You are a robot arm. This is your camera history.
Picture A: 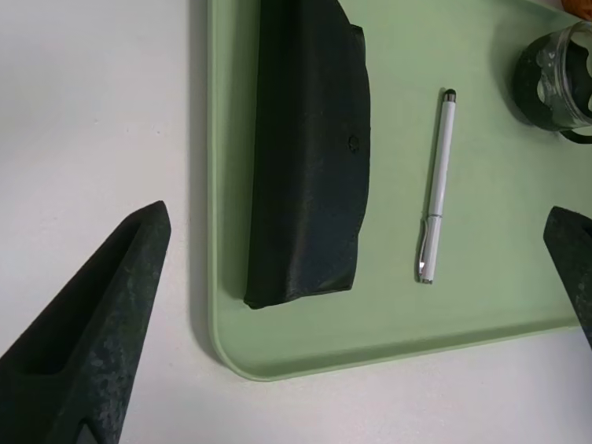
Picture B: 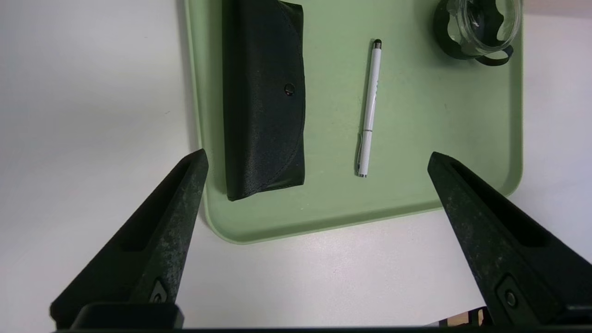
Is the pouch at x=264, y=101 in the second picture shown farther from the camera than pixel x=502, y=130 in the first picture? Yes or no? No.
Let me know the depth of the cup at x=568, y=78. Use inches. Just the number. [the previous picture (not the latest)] 15.2
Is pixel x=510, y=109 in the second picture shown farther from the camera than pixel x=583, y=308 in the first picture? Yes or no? Yes.
